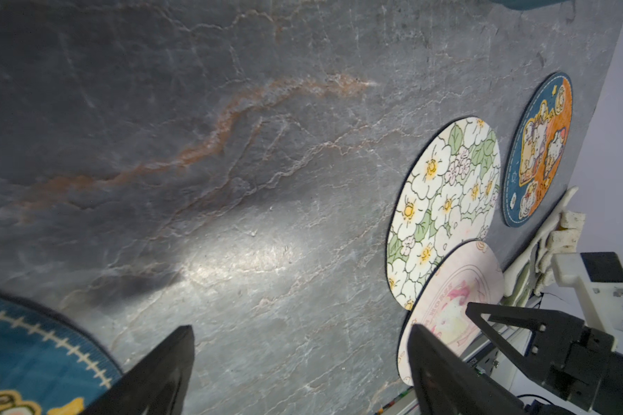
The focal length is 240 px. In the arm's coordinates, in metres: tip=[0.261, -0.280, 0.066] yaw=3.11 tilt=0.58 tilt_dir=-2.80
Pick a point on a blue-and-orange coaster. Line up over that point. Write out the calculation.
Blue-and-orange coaster: pixel (542, 134)
Going straight down, the gripper lands at: (250, 280)
Offset right in the image ≈ 0.371 m
Offset up in the image ≈ 0.076 m
Image right, in the arm's axes = (cos(yaw), sin(yaw)) = (cos(3.11), sin(3.11)) = (-1.000, 0.032)
Image up, in the arm's axes = (-sin(yaw), cos(yaw)) = (-0.032, -1.000)
Move = offset right × image right + offset up × image up = 0.371 × (-1.000, 0.032) + 0.076 × (-0.032, -1.000) = (-0.373, -0.064) m
New position = tip + move = (0.261, -0.280) + (-0.373, -0.064) = (-0.112, -0.344) m
Length of the move = √((-0.373)² + (-0.064)²) = 0.378 m
Lined up before moving (within 0.02 m)? 0.378 ≥ 0.02, so no
